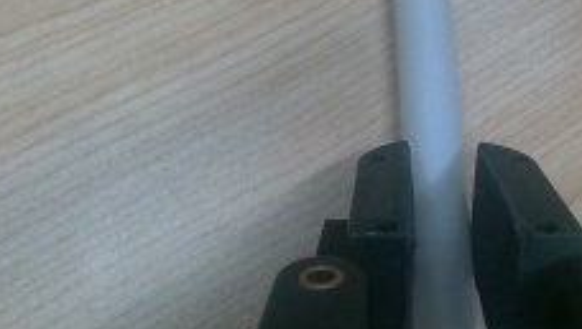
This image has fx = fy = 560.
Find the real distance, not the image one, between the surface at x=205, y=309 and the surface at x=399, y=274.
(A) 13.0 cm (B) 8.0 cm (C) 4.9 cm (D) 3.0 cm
C

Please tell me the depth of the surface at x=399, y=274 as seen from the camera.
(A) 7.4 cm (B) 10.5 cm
A

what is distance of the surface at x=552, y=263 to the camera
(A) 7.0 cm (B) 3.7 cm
A

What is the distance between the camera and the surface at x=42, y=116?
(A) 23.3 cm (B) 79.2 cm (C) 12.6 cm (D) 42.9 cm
C

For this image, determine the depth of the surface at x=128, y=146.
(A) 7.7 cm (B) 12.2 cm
B

